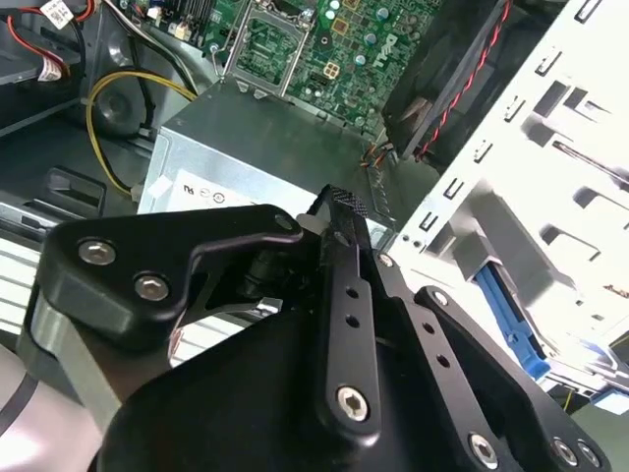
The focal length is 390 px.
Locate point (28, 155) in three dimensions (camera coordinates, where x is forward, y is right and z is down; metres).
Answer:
(0.271, -0.200, -0.055)

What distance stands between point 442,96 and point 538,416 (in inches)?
5.72

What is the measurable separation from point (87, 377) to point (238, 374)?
0.083 ft

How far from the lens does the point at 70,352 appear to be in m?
0.069

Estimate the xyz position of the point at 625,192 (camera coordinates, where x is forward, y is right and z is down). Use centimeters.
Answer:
(36.8, 29.9, -4.0)

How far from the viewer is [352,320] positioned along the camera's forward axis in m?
0.085

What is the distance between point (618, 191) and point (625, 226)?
40 millimetres

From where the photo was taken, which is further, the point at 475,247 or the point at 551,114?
the point at 475,247

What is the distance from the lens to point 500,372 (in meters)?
0.094

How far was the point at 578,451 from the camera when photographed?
77mm

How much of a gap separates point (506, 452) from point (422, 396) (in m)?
0.017

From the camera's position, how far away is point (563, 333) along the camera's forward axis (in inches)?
12.58

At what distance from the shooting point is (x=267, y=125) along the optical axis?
10.63 inches

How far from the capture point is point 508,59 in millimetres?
170

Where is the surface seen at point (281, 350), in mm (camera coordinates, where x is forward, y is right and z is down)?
(78, -6, 23)

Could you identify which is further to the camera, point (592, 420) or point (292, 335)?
point (592, 420)

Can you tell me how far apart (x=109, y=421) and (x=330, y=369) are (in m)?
0.036

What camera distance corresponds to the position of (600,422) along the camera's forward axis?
171.7 cm

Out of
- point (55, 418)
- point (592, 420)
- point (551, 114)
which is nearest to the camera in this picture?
point (551, 114)

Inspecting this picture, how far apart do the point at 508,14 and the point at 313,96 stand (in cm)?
18.0

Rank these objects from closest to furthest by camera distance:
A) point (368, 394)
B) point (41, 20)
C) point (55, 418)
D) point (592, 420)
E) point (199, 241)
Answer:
point (368, 394) < point (199, 241) < point (41, 20) < point (55, 418) < point (592, 420)

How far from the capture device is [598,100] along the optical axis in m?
0.307

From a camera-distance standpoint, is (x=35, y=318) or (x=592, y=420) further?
(x=592, y=420)
